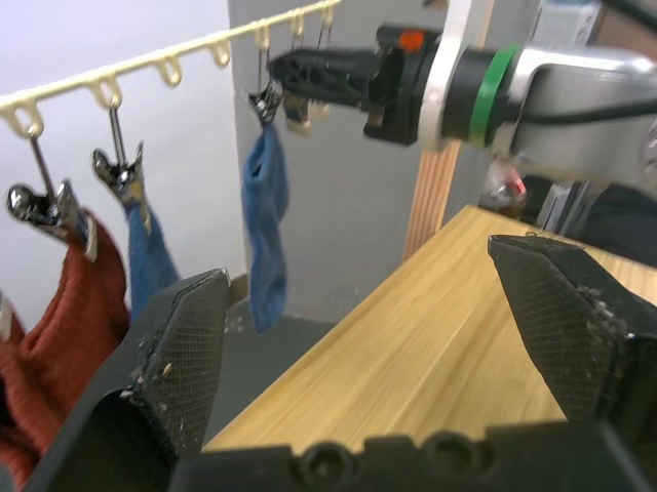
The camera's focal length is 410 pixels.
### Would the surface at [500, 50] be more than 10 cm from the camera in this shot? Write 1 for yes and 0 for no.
1

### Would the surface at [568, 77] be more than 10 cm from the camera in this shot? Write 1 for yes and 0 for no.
1

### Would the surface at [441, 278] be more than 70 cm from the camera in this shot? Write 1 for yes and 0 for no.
0

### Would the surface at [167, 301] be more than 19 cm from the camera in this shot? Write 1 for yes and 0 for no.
0

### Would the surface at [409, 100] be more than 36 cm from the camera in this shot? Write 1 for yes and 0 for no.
0

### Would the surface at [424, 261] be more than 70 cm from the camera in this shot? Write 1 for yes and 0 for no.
0

